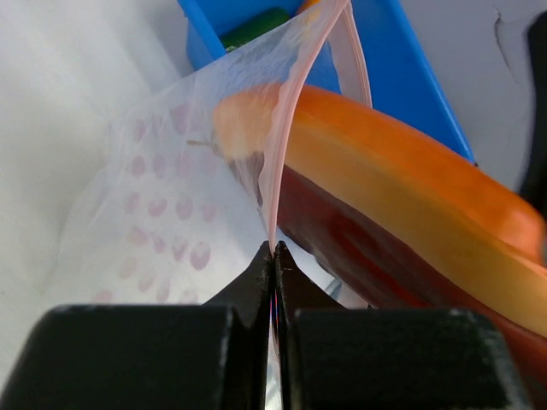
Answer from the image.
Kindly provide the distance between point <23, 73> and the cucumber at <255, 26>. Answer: Roughly 0.293 metres
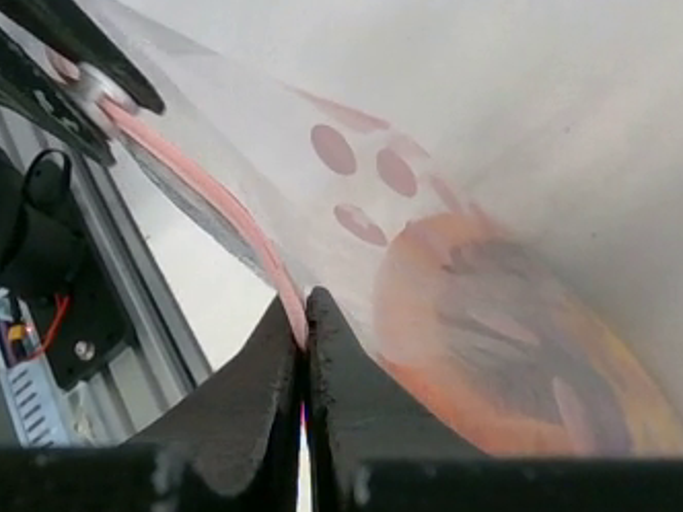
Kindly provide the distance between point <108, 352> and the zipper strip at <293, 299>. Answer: Roughly 0.461 metres
